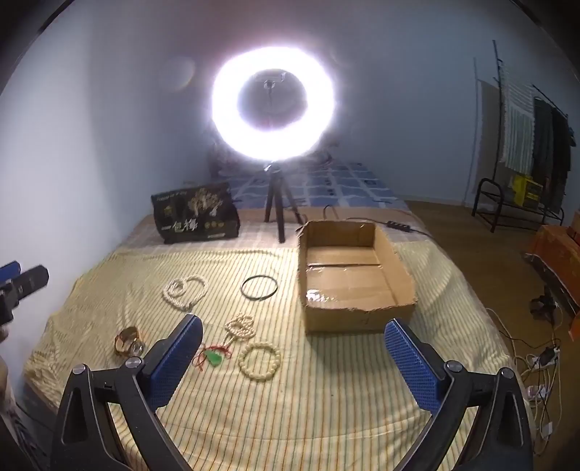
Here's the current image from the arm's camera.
The estimated depth of the spot at pixel (431, 181) from the camera is 165.9 cm.
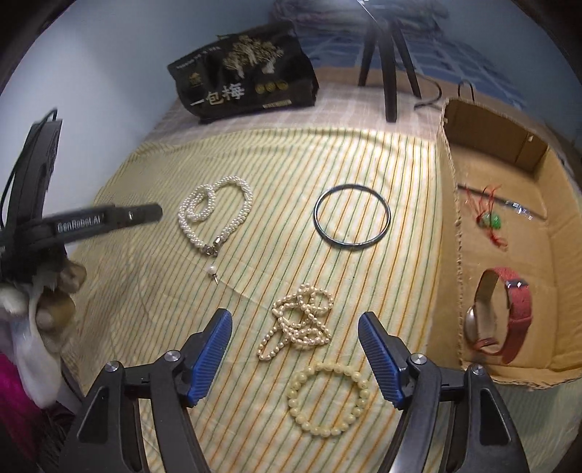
The estimated depth of the spot at pixel (297, 283) from the camera is 17.7 cm.
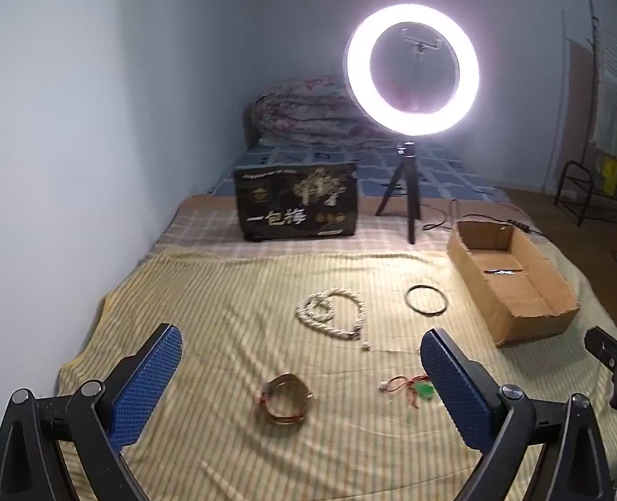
The estimated depth of the spot at pixel (540, 177) from the camera is 170.0 cm.
